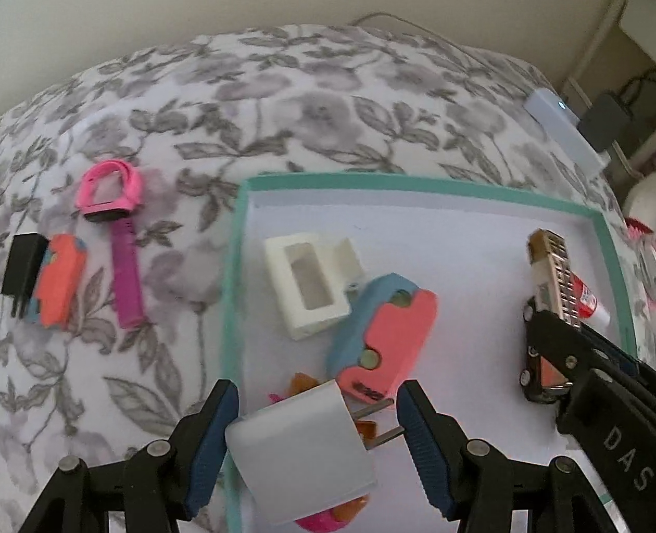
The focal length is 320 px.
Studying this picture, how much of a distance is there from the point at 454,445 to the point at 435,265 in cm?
14.2

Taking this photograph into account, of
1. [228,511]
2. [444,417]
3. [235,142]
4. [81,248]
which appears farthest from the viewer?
[235,142]

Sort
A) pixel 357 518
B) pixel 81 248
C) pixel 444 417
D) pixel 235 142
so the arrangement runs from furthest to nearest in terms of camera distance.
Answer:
1. pixel 235 142
2. pixel 81 248
3. pixel 357 518
4. pixel 444 417

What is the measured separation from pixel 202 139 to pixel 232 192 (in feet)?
0.231

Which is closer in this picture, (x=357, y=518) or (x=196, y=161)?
(x=357, y=518)

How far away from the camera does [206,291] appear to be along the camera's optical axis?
7.50 inches

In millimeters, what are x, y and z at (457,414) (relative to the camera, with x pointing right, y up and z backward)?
(79, -86, -165)

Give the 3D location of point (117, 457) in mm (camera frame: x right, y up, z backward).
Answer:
(-134, -117, -143)

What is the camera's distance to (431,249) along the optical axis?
0.206 metres

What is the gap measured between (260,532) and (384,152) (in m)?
0.277

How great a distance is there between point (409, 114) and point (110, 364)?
30.8 centimetres

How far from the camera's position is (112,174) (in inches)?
8.51

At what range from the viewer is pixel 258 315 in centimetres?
18.3

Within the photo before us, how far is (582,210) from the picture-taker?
20.8 cm

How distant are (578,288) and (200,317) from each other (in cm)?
26.3

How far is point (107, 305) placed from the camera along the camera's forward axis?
0.183 metres

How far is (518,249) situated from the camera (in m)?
0.212

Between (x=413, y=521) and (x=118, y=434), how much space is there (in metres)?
0.190

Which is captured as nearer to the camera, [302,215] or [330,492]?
[330,492]

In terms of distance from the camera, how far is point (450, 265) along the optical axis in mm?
203

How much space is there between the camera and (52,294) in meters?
0.162

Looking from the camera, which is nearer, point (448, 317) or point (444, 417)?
point (444, 417)

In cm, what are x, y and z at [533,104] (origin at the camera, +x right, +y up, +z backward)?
(23.8, 19.6, -28.1)
